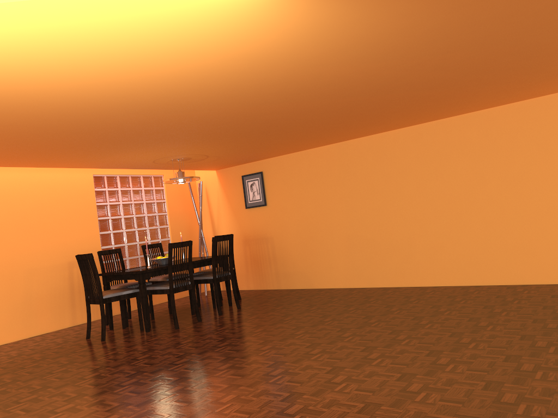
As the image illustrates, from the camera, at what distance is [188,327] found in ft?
14.7

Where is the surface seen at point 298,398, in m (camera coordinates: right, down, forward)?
(0.10, 0.93, 2.37)

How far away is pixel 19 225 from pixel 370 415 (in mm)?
4370

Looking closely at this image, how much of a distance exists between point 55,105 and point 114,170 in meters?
3.28

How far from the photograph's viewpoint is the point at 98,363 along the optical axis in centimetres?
355

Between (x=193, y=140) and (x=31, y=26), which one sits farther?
(x=193, y=140)

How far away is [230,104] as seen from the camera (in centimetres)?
333

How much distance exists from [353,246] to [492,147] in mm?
1843

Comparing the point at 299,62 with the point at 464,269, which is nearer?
the point at 299,62

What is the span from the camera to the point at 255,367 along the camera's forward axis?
9.78ft

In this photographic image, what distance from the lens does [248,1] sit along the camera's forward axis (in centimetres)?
183

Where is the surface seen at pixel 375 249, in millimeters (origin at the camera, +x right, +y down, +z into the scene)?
(1088, 459, 5468)

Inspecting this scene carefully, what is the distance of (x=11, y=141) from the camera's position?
360 cm

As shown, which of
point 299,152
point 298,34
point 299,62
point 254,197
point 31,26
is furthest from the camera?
point 254,197

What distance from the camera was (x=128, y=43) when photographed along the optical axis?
2.09 meters

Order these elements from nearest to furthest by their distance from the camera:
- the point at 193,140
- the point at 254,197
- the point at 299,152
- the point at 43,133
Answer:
1. the point at 43,133
2. the point at 193,140
3. the point at 299,152
4. the point at 254,197

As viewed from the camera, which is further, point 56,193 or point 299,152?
point 299,152

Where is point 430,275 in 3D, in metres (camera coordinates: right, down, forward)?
(1.60, 0.70, 5.10)

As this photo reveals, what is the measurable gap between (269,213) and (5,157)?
3.17 meters

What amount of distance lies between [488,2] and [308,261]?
4.23 meters

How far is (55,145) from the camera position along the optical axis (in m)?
3.94

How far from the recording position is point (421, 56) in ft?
9.12

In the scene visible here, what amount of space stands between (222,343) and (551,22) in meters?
2.98
